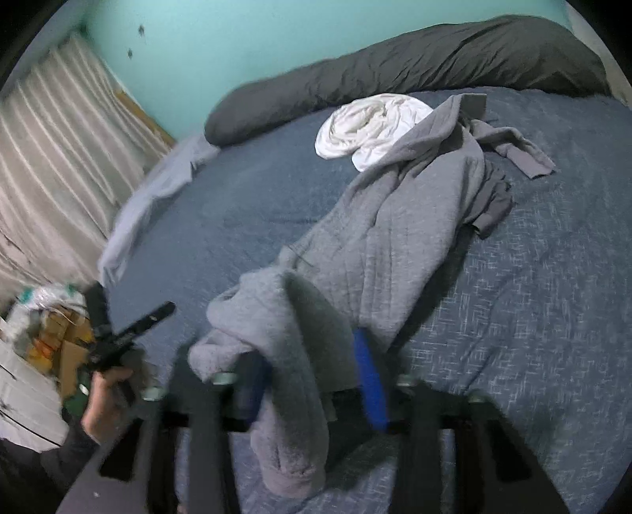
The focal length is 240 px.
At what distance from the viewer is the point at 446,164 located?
287 millimetres

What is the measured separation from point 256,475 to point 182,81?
1.94m

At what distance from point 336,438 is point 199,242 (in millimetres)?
595

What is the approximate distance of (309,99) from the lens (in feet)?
2.46

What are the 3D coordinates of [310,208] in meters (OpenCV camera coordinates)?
(-0.006, -0.124, 0.471)

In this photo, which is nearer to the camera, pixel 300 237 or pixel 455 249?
pixel 455 249

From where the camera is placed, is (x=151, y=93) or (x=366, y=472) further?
(x=151, y=93)

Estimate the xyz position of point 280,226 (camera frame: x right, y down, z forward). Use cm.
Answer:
(-6.7, -9.0, 48.3)

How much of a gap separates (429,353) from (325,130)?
23.26 inches

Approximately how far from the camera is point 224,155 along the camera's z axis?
107.5 cm

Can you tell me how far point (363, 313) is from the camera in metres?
0.25

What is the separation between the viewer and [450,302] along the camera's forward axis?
252 millimetres

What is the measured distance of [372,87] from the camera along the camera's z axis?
2.046 feet

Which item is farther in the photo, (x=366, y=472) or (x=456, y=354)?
(x=456, y=354)

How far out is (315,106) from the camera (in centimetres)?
76.4

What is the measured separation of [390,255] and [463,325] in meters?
0.12

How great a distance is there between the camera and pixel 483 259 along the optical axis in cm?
25.3

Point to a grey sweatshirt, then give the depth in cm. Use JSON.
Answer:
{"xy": [395, 237], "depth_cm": 27.8}
